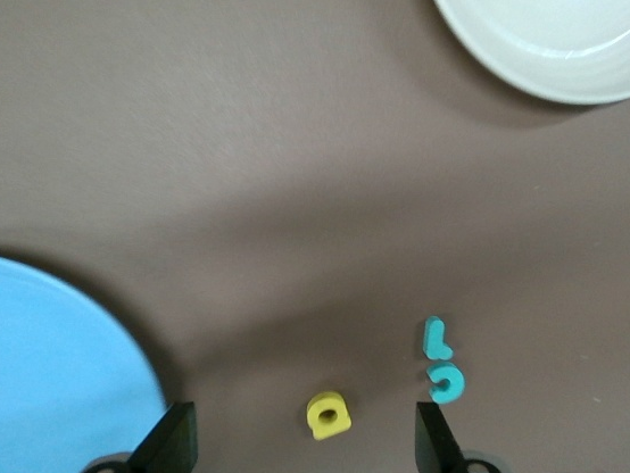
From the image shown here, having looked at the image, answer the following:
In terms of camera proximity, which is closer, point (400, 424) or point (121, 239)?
point (121, 239)

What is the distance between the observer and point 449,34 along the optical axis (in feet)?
0.781

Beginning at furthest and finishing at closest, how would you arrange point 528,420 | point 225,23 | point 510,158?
point 528,420, point 510,158, point 225,23

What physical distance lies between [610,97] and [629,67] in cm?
2.6

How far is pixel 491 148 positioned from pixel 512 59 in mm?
47

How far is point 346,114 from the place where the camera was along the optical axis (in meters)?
0.238

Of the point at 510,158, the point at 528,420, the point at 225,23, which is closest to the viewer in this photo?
the point at 225,23

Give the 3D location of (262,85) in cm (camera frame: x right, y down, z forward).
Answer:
(-2.7, -7.8, 23.1)

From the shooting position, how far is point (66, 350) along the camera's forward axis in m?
0.230

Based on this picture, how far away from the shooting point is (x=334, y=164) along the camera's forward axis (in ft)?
0.794

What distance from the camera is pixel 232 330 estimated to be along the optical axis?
0.249 m

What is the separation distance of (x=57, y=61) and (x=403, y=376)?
0.251 meters

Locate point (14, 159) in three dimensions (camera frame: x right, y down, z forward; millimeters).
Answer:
(-148, -38, 223)

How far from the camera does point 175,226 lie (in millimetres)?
237

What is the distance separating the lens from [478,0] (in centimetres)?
23.0

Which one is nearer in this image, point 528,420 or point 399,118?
point 399,118

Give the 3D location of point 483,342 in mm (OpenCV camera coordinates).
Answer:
(106, 67, 269)

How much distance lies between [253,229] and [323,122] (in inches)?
2.71

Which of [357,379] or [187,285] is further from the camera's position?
[357,379]

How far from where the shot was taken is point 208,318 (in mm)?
246

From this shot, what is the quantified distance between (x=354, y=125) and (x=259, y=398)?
0.165 metres

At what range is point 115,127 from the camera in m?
0.226

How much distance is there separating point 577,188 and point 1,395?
13.49 inches
